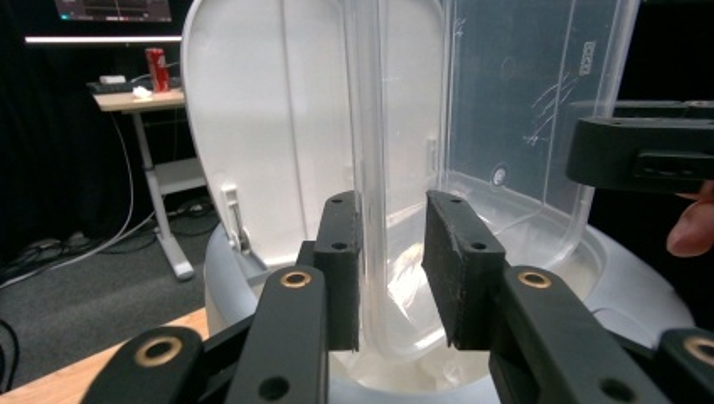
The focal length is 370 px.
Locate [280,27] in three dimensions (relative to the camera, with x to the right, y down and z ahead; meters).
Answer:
(-0.036, -0.081, 0.169)

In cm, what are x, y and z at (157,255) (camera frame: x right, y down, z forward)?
(-91.3, 23.9, 166.1)

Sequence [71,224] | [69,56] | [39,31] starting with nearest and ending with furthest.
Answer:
1. [39,31]
2. [69,56]
3. [71,224]

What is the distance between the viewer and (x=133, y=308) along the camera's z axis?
1354 millimetres

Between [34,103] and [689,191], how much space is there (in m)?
2.023

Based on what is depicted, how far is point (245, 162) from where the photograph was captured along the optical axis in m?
0.175

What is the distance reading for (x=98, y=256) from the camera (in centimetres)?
164.5

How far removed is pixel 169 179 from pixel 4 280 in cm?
74.2

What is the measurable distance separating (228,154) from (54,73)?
1835 mm

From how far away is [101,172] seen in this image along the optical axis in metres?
1.674

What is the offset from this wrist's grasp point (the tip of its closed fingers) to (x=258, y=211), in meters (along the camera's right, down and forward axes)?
(-0.060, -0.003, 0.073)

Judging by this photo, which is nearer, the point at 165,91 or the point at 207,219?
the point at 165,91

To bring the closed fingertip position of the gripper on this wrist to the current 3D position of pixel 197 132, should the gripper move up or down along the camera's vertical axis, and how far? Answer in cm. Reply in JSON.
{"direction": "up", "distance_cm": 3.8}

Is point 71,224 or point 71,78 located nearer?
point 71,78

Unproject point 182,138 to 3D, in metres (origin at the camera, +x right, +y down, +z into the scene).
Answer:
(-0.836, -0.306, 1.743)

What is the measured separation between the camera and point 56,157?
158.4 cm

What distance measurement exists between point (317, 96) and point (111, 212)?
6.379ft

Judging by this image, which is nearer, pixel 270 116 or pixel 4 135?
pixel 270 116

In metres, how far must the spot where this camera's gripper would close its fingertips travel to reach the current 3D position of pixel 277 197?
0.095

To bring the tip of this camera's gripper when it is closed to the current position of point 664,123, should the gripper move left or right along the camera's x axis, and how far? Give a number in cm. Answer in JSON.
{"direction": "right", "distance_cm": 9.4}

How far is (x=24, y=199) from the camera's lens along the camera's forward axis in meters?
1.590

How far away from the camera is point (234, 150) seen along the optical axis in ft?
0.559

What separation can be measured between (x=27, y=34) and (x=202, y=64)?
5.341 ft

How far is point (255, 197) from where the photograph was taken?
0.602 ft

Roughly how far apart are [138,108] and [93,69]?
60.1 cm

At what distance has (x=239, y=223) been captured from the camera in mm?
180

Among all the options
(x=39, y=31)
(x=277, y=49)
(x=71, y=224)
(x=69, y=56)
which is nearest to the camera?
(x=277, y=49)
